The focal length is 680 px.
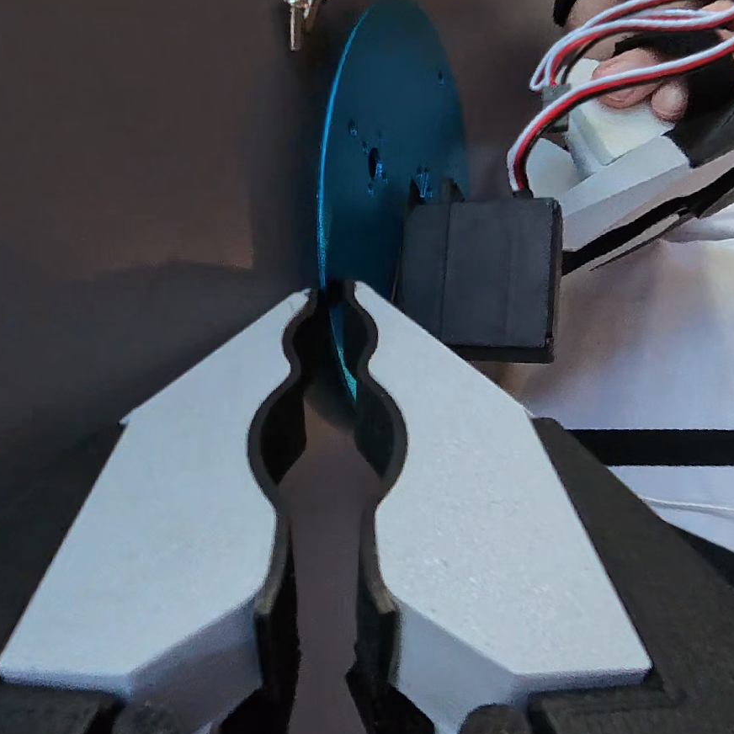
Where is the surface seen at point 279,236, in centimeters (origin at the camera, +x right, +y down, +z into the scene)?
(-1.9, -2.8, 14.4)

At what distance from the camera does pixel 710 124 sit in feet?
0.720

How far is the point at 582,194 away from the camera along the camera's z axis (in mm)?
216

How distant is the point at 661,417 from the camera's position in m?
0.310

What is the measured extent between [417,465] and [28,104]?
7.1 centimetres

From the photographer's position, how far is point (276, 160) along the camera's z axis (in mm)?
140

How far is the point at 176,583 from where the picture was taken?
0.073 m

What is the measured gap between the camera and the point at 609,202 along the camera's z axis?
21.7 cm

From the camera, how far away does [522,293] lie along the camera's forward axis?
169mm

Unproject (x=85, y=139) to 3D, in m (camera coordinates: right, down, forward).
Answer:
(-0.041, -0.034, 0.097)

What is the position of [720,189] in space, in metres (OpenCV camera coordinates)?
(0.137, -0.069, 0.267)

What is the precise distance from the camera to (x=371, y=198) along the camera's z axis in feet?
0.541

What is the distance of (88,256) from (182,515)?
44 millimetres

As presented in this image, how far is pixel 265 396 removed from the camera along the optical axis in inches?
3.94
